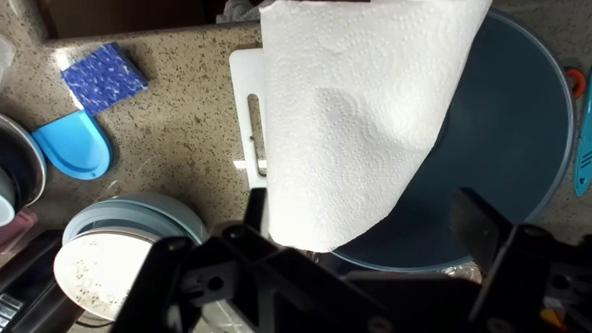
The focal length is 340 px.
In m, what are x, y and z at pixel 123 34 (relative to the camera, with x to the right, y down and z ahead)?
(-0.236, -0.179, 0.460)

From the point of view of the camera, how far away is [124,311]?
82 mm

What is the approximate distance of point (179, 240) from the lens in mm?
108

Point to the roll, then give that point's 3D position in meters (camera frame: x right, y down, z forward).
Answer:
[351, 115], at (0.046, -0.044, 0.289)

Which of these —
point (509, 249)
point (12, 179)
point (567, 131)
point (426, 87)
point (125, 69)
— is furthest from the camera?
point (12, 179)

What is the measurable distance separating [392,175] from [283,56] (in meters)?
0.163

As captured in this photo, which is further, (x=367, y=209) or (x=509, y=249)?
(x=367, y=209)

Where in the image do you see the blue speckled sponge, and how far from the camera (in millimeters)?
[104,78], 457 millimeters

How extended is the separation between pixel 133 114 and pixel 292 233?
301mm

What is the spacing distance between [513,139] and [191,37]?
1.357 feet

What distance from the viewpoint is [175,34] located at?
0.446m

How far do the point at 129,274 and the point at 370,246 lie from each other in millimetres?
323

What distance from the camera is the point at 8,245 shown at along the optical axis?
59.6 cm

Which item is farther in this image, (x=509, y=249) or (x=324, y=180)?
(x=324, y=180)

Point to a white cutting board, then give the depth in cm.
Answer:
[248,92], 46.3 cm

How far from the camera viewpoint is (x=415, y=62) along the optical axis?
0.794ft

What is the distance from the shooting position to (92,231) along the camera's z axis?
0.414 m

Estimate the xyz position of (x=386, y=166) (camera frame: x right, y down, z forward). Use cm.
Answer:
(8.8, -0.1, 33.8)

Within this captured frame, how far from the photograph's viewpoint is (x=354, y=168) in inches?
12.79

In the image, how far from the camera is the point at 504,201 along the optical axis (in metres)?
0.394
